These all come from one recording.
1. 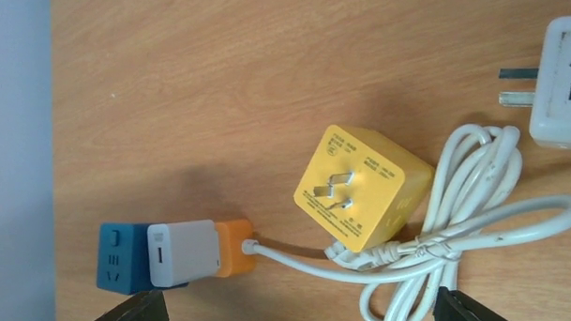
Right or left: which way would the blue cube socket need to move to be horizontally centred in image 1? right
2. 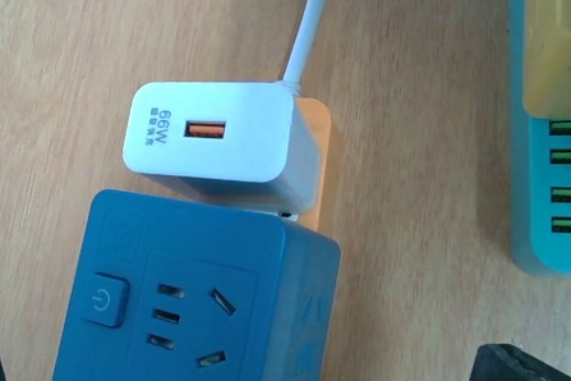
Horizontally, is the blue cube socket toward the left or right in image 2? left
